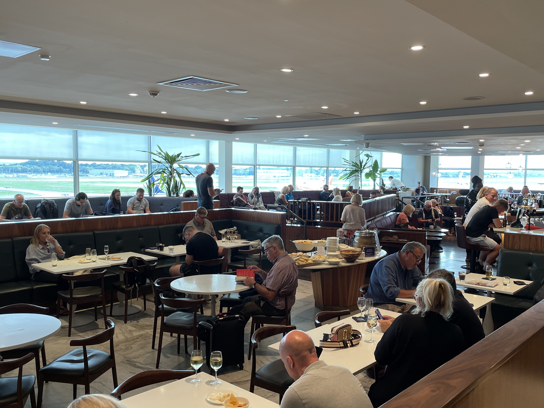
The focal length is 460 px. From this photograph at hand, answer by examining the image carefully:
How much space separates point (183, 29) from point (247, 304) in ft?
8.19

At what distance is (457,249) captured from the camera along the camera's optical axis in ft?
35.8

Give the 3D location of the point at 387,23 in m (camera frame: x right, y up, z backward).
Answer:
(0.86, 1.35, -3.51)

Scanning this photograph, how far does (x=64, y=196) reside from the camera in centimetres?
1231

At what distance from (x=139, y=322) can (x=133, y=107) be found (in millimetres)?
4433

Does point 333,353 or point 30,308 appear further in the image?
point 30,308

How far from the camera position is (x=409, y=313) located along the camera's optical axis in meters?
2.60

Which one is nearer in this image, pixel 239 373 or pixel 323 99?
pixel 239 373

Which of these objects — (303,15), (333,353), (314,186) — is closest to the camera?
(333,353)

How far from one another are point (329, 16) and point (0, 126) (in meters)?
10.5

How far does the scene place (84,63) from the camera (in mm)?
5053

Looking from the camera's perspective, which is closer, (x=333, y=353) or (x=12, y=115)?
(x=333, y=353)

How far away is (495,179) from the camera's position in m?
22.0

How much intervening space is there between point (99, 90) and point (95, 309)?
315 centimetres

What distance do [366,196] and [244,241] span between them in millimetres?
8922

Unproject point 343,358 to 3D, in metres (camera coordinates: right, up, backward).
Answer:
(0.43, -0.93, -2.76)

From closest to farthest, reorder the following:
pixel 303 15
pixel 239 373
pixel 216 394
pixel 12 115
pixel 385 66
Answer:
pixel 216 394, pixel 303 15, pixel 239 373, pixel 385 66, pixel 12 115

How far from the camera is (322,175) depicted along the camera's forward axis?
20.1 m

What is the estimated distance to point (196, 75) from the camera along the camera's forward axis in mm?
5532

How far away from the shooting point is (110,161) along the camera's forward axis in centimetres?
1341

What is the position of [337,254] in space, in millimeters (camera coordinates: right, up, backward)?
(829, -637, -5831)

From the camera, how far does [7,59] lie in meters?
4.99

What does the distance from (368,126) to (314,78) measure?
438cm
